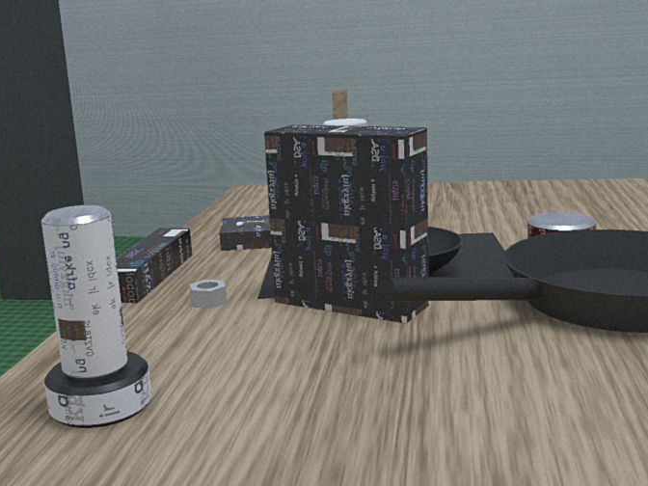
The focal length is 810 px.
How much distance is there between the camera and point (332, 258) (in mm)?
852

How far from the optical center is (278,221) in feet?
2.87

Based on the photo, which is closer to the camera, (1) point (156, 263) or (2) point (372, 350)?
(2) point (372, 350)

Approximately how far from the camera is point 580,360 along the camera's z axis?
728mm

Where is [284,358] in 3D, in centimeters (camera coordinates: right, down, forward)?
(-3.7, 10.8, 75.6)

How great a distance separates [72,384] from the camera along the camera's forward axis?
634 mm

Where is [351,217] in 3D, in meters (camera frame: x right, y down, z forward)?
(0.028, -0.026, 0.827)

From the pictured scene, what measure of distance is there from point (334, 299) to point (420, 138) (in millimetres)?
193

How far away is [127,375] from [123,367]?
1.7 cm

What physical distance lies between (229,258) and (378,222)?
1.081ft

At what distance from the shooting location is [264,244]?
112.5 centimetres

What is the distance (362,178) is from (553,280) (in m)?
0.27

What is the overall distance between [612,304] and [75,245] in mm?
487

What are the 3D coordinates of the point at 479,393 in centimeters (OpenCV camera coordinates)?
(12.8, 12.4, 67.1)

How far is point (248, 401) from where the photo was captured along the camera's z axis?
67.2 cm

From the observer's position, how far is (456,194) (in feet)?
4.62

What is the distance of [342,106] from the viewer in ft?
9.24

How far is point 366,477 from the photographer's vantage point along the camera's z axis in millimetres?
554

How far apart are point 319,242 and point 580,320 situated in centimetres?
27.1

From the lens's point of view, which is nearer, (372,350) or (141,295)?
(372,350)
